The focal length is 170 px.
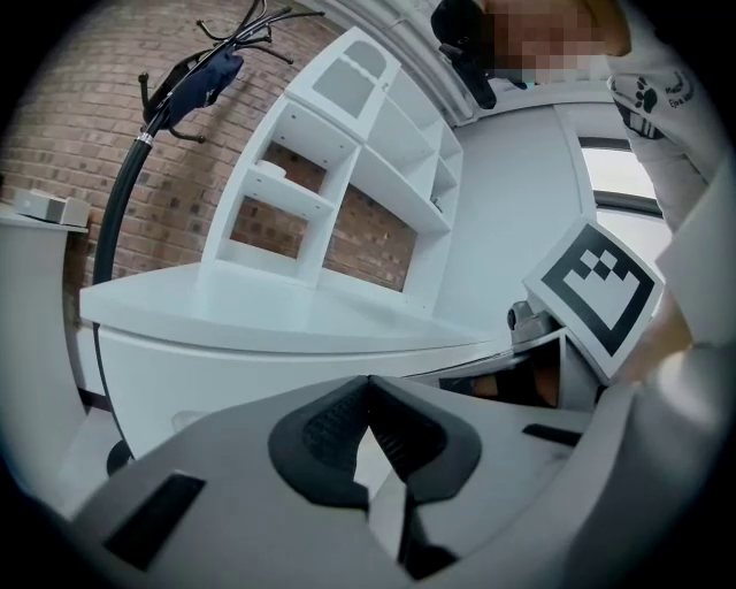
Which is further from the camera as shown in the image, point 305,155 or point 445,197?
point 445,197

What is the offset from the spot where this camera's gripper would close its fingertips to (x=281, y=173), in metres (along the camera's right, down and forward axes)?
(-0.270, -0.412, 0.330)

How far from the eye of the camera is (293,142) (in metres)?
0.510

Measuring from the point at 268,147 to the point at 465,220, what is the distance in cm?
139.7

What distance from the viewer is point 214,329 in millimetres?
82

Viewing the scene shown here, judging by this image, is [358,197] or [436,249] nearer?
[358,197]

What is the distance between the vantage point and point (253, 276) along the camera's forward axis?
0.363m

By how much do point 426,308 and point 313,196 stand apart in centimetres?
85.1

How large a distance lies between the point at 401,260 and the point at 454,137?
0.953m

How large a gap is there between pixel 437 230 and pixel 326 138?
0.822 metres

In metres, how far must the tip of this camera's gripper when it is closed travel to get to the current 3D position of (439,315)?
1.309

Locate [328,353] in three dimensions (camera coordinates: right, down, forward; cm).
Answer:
(-3.1, 5.1, 13.2)

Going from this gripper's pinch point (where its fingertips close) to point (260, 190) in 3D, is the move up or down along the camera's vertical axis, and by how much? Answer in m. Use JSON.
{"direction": "up", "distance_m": 0.369}

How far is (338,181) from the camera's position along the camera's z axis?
1.739ft

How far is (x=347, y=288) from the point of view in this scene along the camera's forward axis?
2.806 ft

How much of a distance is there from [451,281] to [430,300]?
40.2 centimetres

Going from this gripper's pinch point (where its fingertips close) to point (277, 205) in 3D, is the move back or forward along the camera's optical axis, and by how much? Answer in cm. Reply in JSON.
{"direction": "forward", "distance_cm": 45.0}

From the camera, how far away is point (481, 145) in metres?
1.173

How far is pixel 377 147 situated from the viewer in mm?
828

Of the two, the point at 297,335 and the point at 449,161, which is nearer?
the point at 297,335

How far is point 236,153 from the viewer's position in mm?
495

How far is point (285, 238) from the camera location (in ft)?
2.320

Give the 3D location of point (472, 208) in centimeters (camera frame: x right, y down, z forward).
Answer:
(85.4, -66.6, 121.3)

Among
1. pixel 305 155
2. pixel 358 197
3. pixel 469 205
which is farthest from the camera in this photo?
pixel 469 205

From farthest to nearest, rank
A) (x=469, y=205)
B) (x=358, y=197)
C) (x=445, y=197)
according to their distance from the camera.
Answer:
(x=469, y=205)
(x=445, y=197)
(x=358, y=197)

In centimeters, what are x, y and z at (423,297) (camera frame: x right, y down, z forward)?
(35.0, 4.2, 104.2)

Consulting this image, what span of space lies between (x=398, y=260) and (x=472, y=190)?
93.3 centimetres
